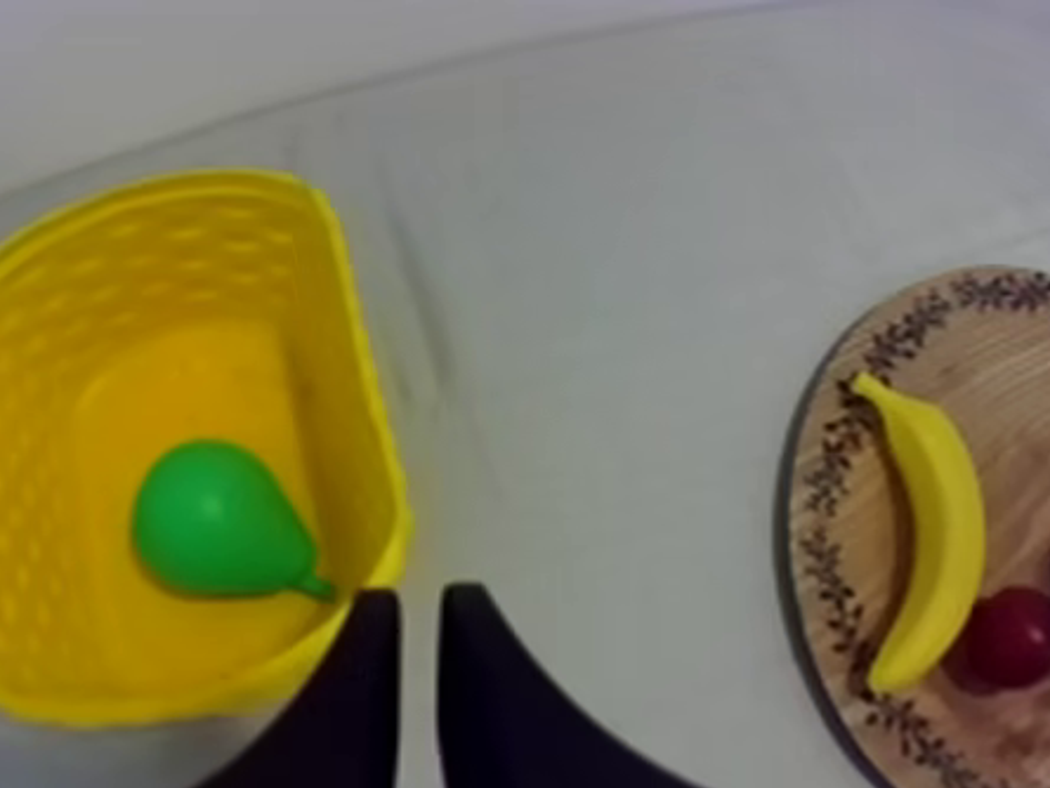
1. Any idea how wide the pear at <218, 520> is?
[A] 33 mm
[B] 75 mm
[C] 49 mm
[B] 75 mm
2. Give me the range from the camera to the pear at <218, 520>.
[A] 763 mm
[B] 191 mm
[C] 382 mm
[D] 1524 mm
[C] 382 mm
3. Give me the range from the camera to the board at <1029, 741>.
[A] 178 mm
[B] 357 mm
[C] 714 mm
[B] 357 mm
